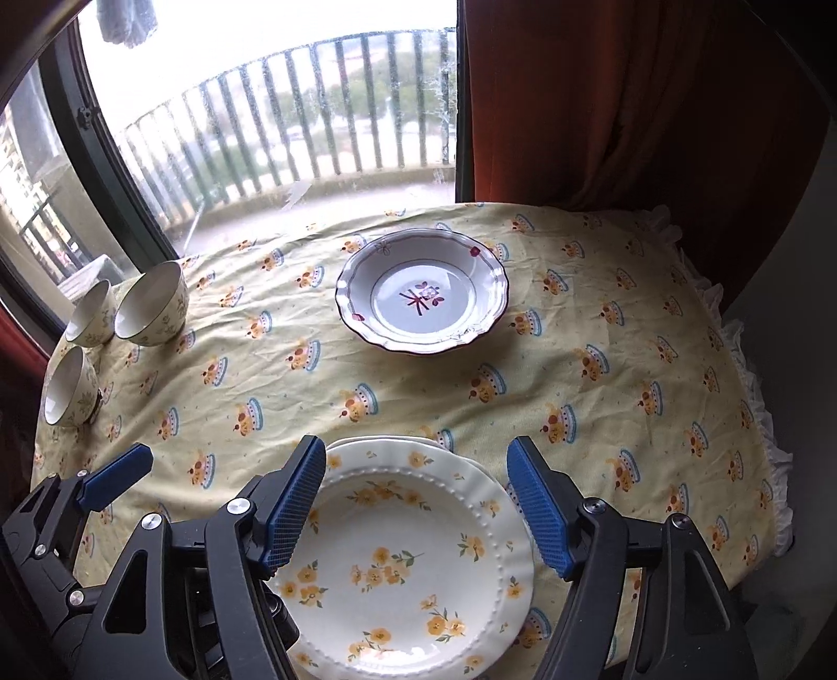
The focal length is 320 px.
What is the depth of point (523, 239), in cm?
40.0
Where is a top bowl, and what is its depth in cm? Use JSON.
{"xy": [152, 310], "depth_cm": 34.2}
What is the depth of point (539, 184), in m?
0.418
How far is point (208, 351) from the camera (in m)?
0.338
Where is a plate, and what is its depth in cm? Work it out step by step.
Location: (417, 291)
Edges: (336, 287), (507, 295)
Apparent span = √((507 − 336)² + (295 − 287)²) = 171 px
Real span ≈ 17.9 cm
Depth = focal length × real span ÷ apparent span = 320 × 17.9 ÷ 171 = 33.5 cm
